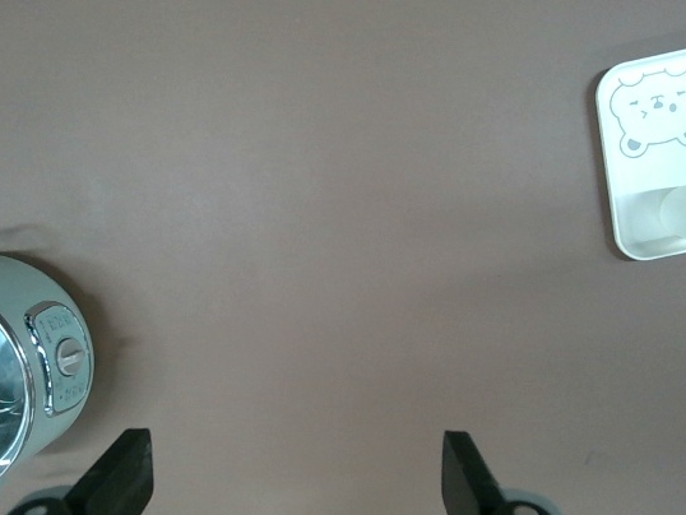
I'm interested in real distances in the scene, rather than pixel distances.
Question: Please give distance of point (231, 420) from point (381, 495). No need to be exact. Reply in plain English.
Answer: It's about 8 inches.

Question: Compute the depth of point (370, 408) in camera coordinates. No need to be exact. Reply in plain English.
Answer: It's roughly 24 inches from the lens.

Question: Please tell me the depth of point (78, 398) as seen from the camera. No need to be exact. Reply in plain English.
Answer: Roughly 22 inches.

Question: distance from point (33, 180) to point (386, 143)? No need to be exact. Reply in plain English.
Answer: I'd say 17 inches.

